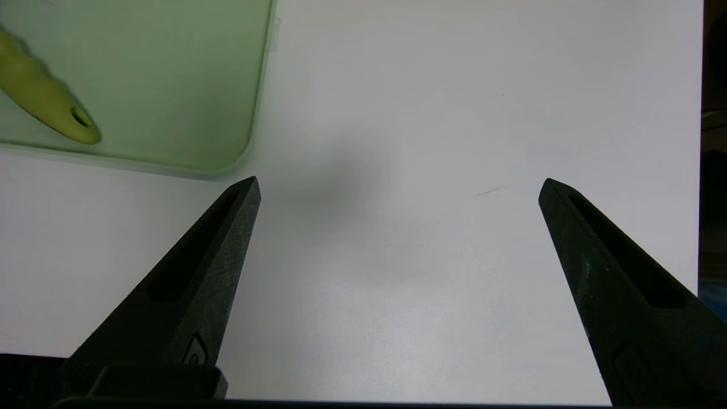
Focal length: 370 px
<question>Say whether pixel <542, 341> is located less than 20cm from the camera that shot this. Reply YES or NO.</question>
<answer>NO</answer>
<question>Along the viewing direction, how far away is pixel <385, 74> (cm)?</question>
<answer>about 30.8cm</answer>
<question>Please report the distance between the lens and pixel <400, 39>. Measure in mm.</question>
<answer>about 314mm</answer>
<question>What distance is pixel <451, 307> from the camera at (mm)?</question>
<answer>about 293mm</answer>
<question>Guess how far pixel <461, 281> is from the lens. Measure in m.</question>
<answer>about 0.296m</answer>
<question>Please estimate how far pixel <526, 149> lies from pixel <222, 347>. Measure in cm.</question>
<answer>about 29.1cm</answer>
